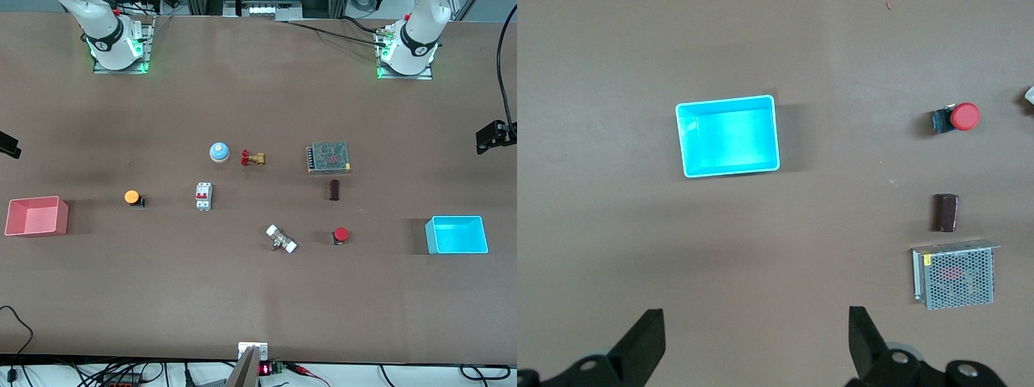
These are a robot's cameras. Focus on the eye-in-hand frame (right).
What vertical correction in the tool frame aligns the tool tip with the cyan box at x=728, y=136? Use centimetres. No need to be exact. Nudge it 13 centimeters up.
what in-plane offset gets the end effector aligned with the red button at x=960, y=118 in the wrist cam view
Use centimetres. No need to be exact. The move is 27 centimeters to the right and 15 centimeters up.
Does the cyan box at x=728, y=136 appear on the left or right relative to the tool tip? The cyan box at x=728, y=136? left.
